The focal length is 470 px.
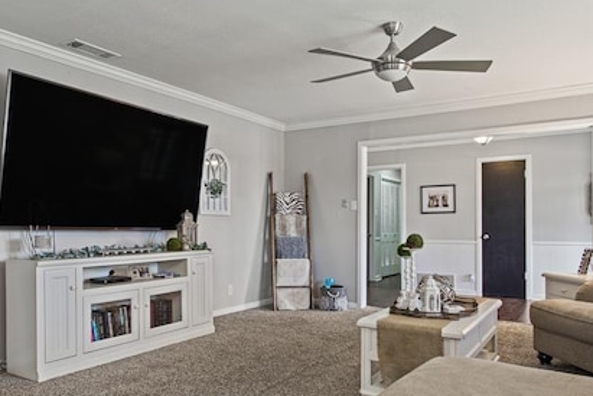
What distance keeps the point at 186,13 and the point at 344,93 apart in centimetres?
220

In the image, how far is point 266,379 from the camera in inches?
121

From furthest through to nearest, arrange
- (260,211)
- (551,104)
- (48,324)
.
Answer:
(260,211) → (551,104) → (48,324)

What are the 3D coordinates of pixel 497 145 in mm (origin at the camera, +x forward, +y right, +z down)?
(7008, 2939, -757)

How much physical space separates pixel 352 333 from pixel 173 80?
2.96 m

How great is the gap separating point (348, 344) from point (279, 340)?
632 mm

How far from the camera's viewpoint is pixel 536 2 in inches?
120

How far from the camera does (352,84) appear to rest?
473 cm

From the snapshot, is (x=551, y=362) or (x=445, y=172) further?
(x=445, y=172)

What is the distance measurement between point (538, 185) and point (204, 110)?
4686 millimetres

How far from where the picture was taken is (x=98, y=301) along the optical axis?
356cm

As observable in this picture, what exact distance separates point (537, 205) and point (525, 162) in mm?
637

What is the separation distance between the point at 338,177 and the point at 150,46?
305 centimetres

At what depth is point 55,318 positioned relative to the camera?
10.6ft

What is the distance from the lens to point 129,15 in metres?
3.25

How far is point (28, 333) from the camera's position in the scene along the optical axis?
10.4ft

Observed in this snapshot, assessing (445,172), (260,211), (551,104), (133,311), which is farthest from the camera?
(445,172)

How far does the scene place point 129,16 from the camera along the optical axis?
327cm

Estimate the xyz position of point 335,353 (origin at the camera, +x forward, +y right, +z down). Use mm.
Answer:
(3711, 313, 1247)

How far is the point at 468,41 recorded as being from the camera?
367 centimetres

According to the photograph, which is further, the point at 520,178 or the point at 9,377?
the point at 520,178

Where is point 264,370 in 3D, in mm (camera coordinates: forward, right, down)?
(3266, -224, 1221)

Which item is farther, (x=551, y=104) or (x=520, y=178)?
(x=520, y=178)
